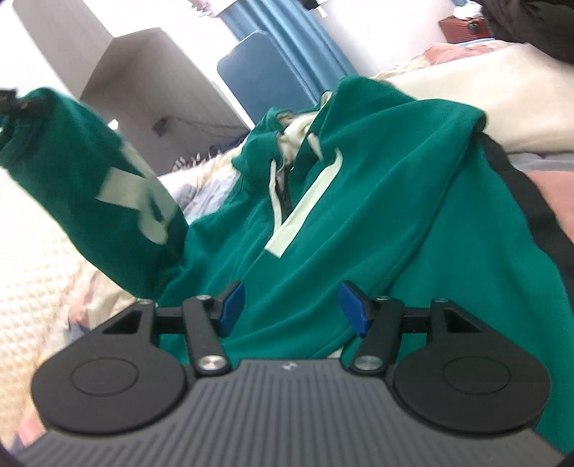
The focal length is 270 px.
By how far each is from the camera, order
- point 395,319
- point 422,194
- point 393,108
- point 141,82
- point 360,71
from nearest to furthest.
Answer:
point 395,319 < point 422,194 < point 393,108 < point 141,82 < point 360,71

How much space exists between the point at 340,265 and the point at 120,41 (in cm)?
151.6

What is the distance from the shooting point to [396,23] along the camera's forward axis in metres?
1.673

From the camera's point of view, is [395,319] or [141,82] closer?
[395,319]

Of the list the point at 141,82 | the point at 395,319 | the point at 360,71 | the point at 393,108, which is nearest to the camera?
the point at 395,319

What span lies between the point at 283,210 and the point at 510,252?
310mm

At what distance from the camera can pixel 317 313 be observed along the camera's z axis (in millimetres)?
227

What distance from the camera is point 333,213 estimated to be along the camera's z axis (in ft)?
0.985

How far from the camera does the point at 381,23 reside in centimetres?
170.9

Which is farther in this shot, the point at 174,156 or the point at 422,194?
the point at 174,156

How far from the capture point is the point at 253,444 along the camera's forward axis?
0.113 ft

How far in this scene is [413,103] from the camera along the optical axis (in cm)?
27.4

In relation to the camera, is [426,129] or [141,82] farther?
[141,82]

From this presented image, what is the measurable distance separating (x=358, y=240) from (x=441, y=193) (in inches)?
3.51

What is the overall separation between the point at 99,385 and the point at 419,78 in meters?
0.519

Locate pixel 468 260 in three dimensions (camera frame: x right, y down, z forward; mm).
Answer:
(130, 26, 163)

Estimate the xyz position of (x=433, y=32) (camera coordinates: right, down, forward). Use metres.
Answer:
(1.239, -1.681, 1.616)

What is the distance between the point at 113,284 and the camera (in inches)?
22.75

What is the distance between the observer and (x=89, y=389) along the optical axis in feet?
0.122

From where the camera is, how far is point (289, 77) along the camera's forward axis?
130.2 centimetres

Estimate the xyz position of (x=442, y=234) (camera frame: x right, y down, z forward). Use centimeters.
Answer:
(12.2, 0.8, 19.1)

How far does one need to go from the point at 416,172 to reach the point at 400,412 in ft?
0.730

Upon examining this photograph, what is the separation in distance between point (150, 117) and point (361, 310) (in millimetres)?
1904
